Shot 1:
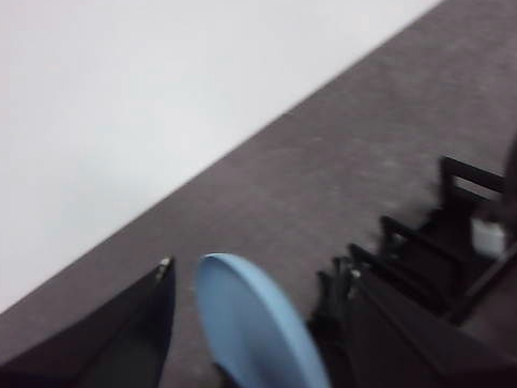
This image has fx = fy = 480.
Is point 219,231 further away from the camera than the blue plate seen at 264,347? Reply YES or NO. YES
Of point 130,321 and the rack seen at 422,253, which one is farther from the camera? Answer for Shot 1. The rack seen at 422,253, by depth.
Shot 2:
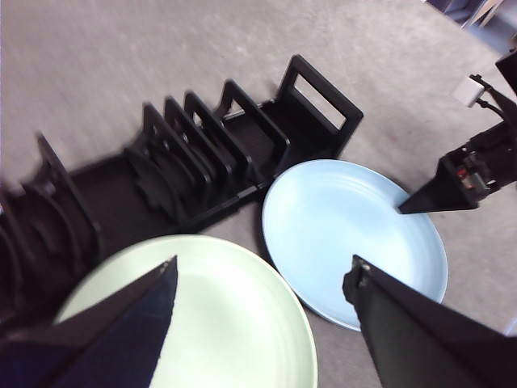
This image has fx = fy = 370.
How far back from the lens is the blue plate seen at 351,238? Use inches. Looks like 16.0 in.
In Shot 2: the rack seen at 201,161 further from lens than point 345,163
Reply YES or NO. NO
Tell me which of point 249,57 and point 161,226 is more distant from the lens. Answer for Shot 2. Point 249,57 is the more distant one.
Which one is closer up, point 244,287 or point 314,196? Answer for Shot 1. Point 244,287 is closer to the camera.
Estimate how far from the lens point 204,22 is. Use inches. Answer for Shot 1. 30.6 in.
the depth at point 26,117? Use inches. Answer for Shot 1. 27.4 in or so.
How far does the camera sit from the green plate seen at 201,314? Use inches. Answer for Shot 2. It's 12.6 in away.
